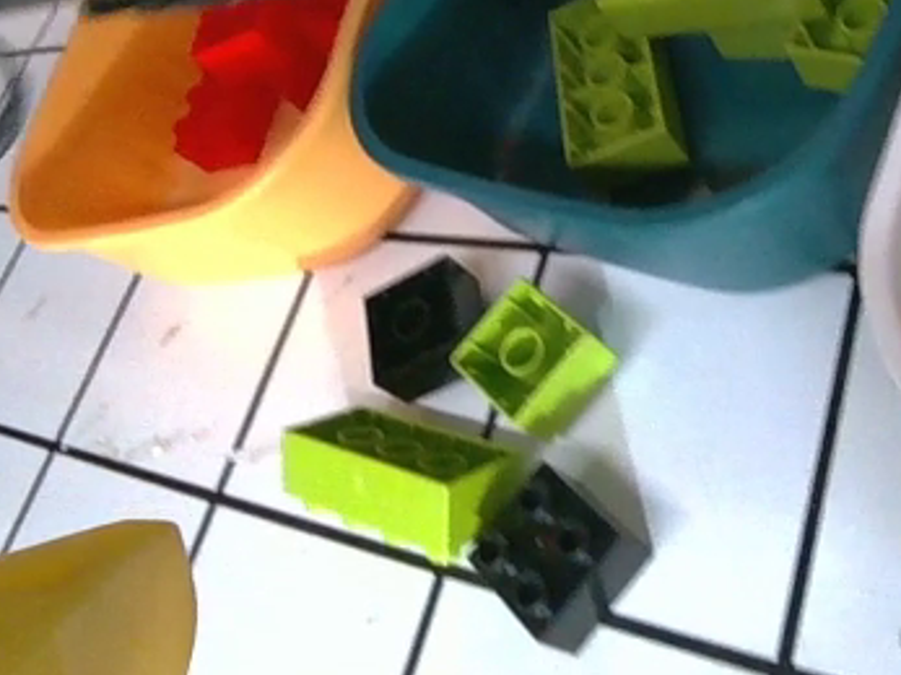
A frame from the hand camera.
In a left-to-right mirrored copy of this picture, which half holds the part of the orange tub at <105, 183>: left or right?
Answer:
Right.
The orange tub at <105, 183> would vanish from the frame earliest under a pan in which direction, right or left?
Answer:
Right.
